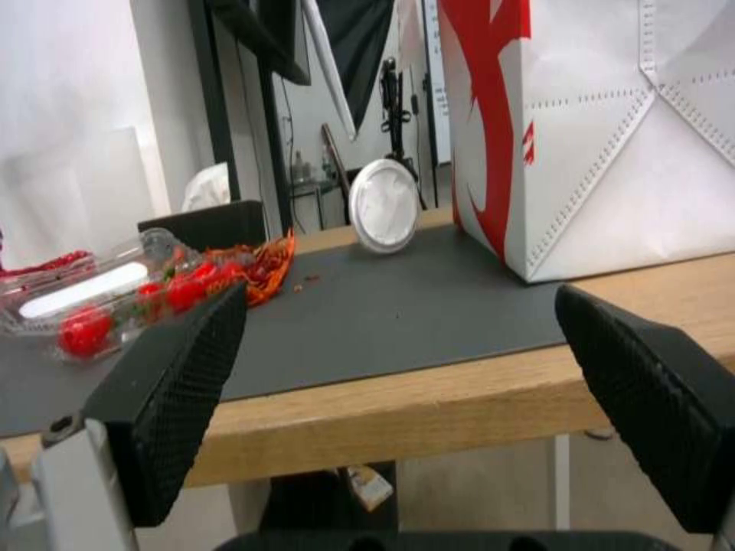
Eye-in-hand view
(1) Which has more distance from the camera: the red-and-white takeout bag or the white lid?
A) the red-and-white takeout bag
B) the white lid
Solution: B
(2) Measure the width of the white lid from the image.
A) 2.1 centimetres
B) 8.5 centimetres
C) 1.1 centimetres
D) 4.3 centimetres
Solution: B
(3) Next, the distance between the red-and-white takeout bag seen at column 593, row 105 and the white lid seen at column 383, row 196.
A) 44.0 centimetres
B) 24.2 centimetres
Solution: B
